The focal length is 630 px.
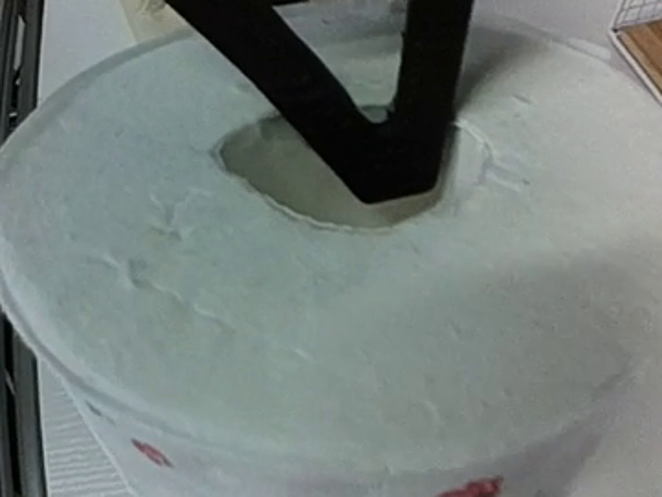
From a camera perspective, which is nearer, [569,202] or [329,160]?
[569,202]

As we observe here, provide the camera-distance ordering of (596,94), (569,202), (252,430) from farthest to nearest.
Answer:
1. (596,94)
2. (569,202)
3. (252,430)

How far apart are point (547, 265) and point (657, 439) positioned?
0.213 meters

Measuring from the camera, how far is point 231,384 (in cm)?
6.5

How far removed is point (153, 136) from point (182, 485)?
56mm

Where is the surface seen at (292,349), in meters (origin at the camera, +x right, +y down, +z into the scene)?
(-0.004, 0.011, 0.069)

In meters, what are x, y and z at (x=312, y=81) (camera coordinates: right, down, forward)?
(-0.003, -0.028, 0.102)

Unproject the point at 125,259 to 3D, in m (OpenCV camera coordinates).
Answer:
(-0.027, 0.001, 0.079)

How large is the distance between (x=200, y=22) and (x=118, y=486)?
0.681ft

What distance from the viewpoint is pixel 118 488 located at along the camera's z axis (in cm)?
23.7

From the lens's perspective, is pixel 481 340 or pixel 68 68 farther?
pixel 68 68

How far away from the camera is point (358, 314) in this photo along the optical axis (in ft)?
0.238

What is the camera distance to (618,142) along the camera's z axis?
97 mm

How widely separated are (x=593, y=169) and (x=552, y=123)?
0.013m

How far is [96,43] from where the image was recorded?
0.355m

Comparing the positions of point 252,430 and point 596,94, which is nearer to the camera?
point 252,430

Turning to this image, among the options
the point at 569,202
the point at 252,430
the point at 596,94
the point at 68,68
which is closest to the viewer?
the point at 252,430

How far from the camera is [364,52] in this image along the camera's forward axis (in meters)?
0.116

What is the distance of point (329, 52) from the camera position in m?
0.115

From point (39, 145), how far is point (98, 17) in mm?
314

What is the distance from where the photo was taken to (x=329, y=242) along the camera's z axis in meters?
0.082

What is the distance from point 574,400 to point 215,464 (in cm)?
3.9

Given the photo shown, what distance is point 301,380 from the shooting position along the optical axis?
66mm
